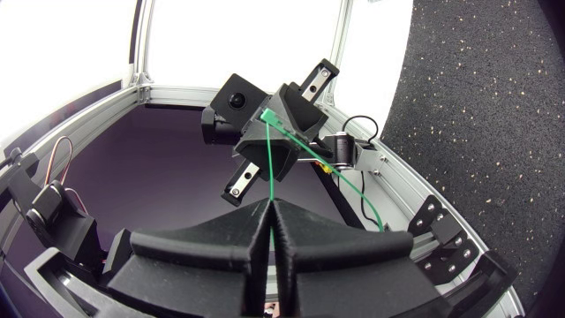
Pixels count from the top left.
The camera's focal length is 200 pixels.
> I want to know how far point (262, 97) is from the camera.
198 millimetres
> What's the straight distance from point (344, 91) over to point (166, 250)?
737 millimetres
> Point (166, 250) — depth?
36 millimetres
